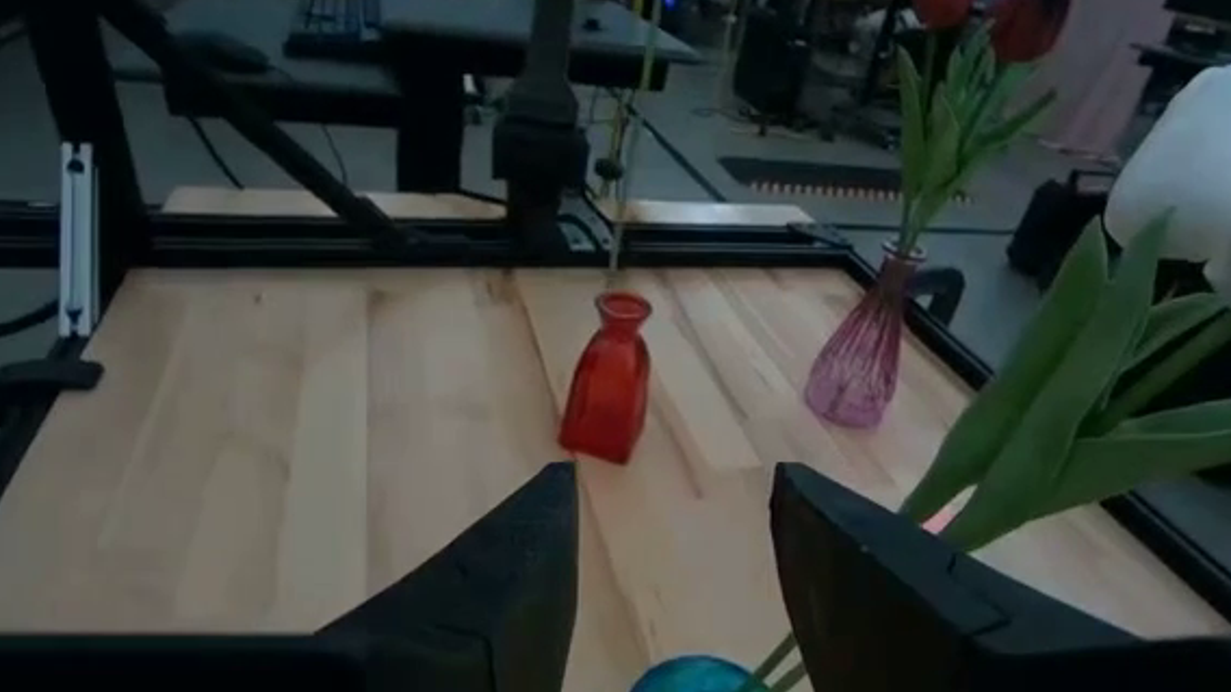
Operator: Treating the image as a 2D array with row 0 at the bottom, is the maroon tulip at [1026, 31] in a higher-numbered row than the blue vase at [683, 688]?
Robot: yes
Operator: Suppose the lens is sharp at the distance of the stem at [1117, 411]. Is the purple vase at [852, 380] blurry from being behind the focus or in front of the focus?
Robot: behind the focus
Operator: Numbering the items starting from the image's right edge, which gets number 1, the red vase at [605, 406] or the stem at [1117, 411]?
Robot: the stem
Operator: Camera's view: is leftward or rightward the way to push the red vase at [605, 406] so it ends up touching the stem at [1117, 411]?
Robot: rightward
Operator: Turn the image a quarter turn anticlockwise: which of the blue vase at [683, 688] or the maroon tulip at [1026, 31] is then nearer the left-hand edge?
Robot: the maroon tulip
